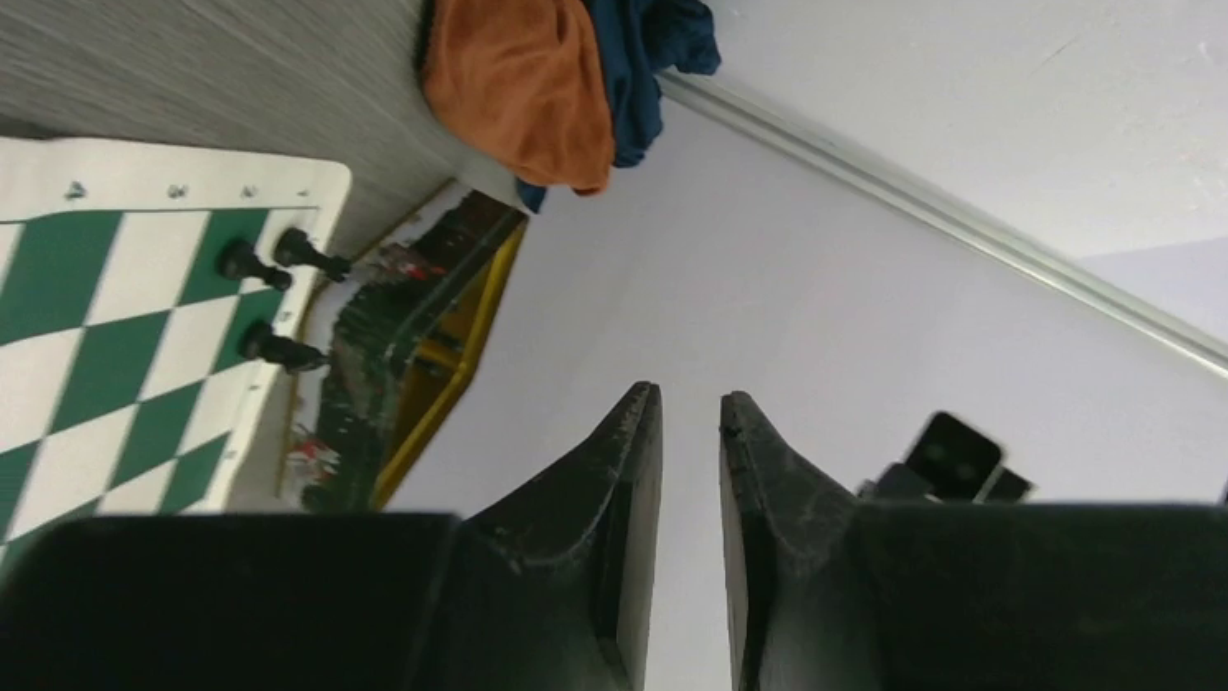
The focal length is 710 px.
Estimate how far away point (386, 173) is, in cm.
36.6
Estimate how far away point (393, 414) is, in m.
0.372
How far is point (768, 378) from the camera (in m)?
0.804
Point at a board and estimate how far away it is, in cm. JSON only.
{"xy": [132, 393], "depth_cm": 23.9}
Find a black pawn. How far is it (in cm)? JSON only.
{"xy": [294, 253], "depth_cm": 29.1}
